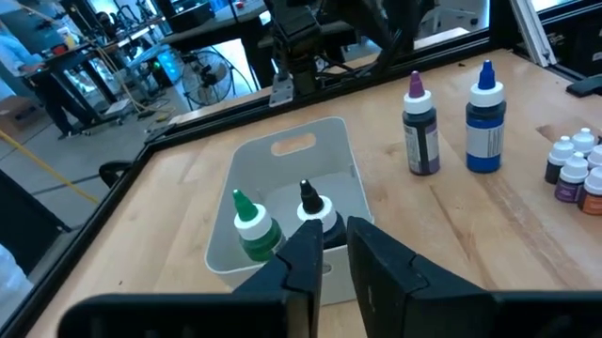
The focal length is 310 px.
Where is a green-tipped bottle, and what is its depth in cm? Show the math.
Position in the image: (260, 231)
Opposite edges: (240, 234), (266, 211)
Apparent size = √((266 − 240)² + (234 − 211)²) = 35 px
True size ≈ 2.6 cm
Distance = focal length × true size / apparent size = 310 × 2.6 / 35 = 23.0 cm
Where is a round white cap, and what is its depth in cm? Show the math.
Position in the image: (574, 172)
Opposite edges: (573, 153), (573, 182)
Apparent size = 182 − 153 = 29 px
True size ≈ 2.5 cm
Distance = focal length × true size / apparent size = 310 × 2.5 / 29 = 26.7 cm
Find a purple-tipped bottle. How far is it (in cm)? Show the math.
Position in the image: (420, 132)
Opposite edges: (415, 71), (424, 175)
Apparent size = √((424 − 415)² + (175 − 71)²) = 104 px
True size ≈ 11.7 cm
Distance = focal length × true size / apparent size = 310 × 11.7 / 104 = 34.9 cm
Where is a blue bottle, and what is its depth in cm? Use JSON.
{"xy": [485, 107], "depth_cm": 28.4}
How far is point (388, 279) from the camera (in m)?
0.067
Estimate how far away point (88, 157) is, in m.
3.134
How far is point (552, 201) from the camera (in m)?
0.276
